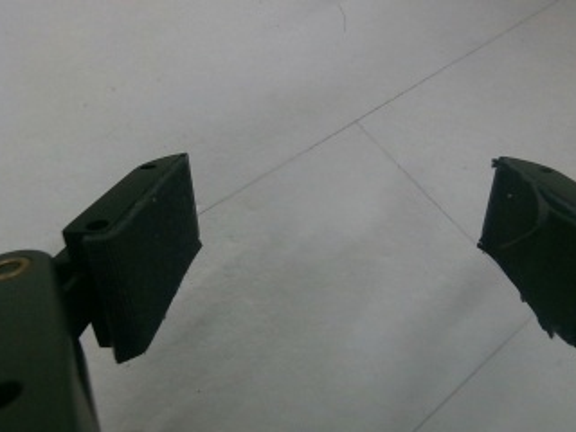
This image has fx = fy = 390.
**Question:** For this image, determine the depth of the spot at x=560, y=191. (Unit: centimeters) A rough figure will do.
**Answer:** 7 centimeters

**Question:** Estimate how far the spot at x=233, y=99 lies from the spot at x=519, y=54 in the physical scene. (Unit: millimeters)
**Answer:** 128 millimeters

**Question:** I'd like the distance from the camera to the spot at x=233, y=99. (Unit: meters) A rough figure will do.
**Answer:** 0.16 meters

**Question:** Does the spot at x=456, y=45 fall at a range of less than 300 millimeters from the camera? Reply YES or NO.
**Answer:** YES

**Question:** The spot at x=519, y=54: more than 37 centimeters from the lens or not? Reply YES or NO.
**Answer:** NO

